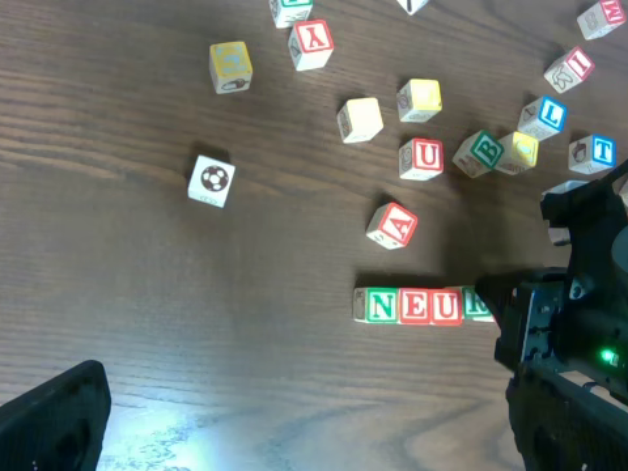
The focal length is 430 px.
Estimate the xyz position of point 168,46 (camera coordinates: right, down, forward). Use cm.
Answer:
(-13.0, -16.8, 37.4)

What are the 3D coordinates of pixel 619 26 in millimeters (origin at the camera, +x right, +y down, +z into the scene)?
(376, -257, 527)

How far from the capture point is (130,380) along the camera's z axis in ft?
1.07

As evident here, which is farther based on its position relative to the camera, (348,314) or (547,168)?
(547,168)

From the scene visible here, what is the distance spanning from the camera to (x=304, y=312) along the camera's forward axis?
1.220ft

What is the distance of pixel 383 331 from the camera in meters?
0.39

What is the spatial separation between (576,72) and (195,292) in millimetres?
452

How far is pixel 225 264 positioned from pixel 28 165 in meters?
0.17

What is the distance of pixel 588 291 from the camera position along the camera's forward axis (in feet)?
0.90

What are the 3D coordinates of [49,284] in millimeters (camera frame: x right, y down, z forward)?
(-205, 38, 322)

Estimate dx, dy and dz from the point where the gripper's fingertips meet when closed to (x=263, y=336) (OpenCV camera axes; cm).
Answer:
(-4.0, 5.2, 26.4)

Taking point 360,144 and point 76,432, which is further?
point 360,144

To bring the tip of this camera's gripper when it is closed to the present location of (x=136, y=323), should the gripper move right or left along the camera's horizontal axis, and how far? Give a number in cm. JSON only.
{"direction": "left", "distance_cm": 13.8}

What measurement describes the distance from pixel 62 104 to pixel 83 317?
175 millimetres

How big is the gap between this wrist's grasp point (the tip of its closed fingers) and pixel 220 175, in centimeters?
26.7

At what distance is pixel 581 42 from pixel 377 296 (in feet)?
1.35

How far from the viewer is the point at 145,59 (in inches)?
14.47

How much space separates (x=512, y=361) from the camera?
0.940 ft

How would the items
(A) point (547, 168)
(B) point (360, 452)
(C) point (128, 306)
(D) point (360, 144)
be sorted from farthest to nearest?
(A) point (547, 168), (D) point (360, 144), (B) point (360, 452), (C) point (128, 306)

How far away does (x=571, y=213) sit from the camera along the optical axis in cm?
27.7

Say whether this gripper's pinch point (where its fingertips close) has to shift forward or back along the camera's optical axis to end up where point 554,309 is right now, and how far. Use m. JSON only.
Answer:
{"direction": "forward", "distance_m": 0.185}

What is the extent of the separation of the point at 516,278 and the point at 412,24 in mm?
286

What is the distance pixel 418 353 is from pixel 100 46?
392 millimetres

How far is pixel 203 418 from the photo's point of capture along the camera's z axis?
33.7 cm

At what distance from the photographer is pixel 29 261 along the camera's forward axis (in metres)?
0.32

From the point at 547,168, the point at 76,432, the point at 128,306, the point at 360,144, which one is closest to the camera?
the point at 76,432

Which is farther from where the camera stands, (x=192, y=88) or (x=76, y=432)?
(x=192, y=88)
